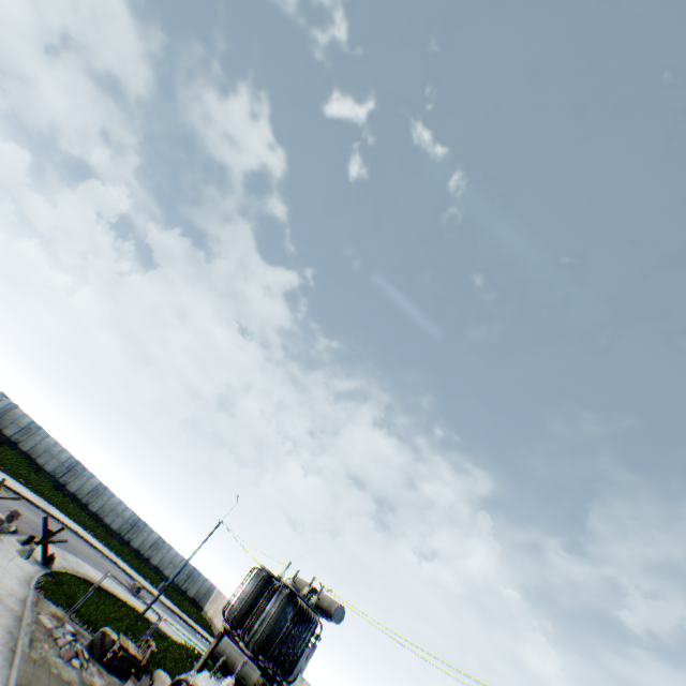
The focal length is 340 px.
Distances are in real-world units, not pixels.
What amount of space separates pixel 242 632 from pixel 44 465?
40600 millimetres

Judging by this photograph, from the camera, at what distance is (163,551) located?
156ft

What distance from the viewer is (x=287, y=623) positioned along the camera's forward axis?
15.0 metres

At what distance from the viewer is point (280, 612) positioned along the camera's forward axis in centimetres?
1545

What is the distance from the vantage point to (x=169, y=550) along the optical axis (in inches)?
1891

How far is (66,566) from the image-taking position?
2142 centimetres

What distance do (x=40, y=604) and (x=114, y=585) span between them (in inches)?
546

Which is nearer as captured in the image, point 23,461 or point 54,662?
point 54,662

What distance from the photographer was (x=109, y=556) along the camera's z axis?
1313 inches

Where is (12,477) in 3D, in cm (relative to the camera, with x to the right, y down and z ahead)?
(-2880, 1172, 2988)

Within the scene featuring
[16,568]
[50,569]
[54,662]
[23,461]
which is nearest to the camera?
[54,662]

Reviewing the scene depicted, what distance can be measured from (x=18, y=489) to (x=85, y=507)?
19.2 m

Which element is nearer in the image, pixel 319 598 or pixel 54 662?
pixel 54 662

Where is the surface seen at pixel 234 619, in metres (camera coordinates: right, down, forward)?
(-5.24, 13.30, 16.53)

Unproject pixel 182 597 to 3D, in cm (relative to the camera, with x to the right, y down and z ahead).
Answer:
(-2130, 3384, 4559)

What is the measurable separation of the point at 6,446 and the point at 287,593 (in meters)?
38.6

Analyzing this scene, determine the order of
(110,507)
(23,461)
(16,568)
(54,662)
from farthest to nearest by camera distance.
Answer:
(110,507) > (23,461) > (16,568) > (54,662)

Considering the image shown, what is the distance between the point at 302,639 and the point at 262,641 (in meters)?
2.10

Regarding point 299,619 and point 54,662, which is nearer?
point 54,662

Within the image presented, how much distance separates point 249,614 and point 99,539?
30.1 m

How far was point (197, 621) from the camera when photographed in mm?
40438

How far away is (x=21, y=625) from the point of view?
12500mm

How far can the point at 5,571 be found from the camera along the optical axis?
1486 cm
